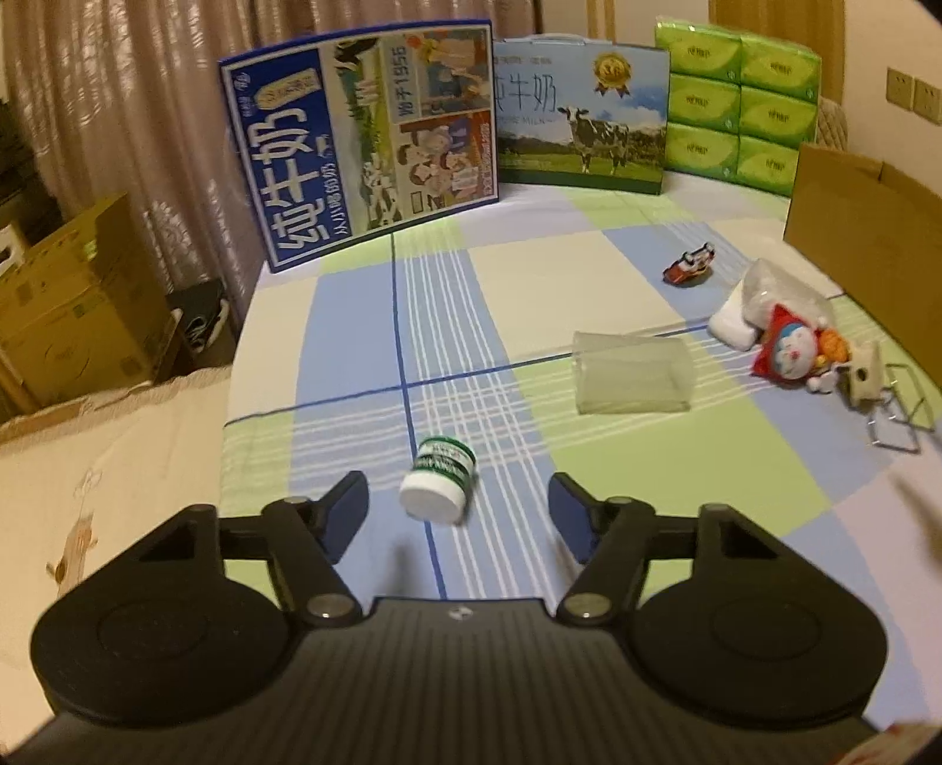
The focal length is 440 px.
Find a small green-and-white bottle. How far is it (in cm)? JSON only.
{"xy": [438, 480], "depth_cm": 19.3}
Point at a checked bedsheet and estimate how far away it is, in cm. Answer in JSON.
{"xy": [587, 246], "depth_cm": 40.3}
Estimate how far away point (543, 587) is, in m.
0.18
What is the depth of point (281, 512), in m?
0.09
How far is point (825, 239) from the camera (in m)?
0.33
